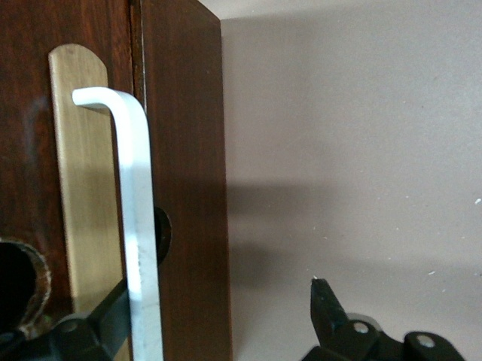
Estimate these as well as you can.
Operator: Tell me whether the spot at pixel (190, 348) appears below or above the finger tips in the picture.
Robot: Below
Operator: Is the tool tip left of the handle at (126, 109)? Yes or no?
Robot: No
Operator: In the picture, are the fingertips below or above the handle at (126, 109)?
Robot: Below
